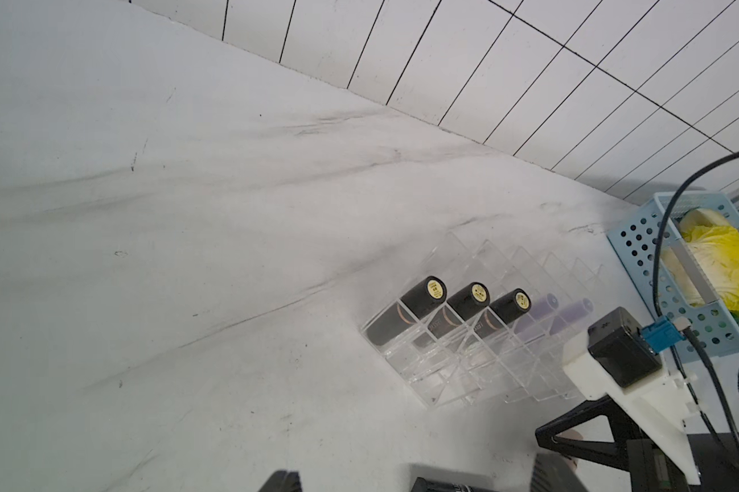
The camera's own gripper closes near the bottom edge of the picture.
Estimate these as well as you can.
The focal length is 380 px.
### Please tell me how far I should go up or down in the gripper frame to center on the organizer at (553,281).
13.0 centimeters down.

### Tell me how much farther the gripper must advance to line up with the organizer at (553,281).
About 33.0 centimeters.

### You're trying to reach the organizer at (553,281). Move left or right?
Right.

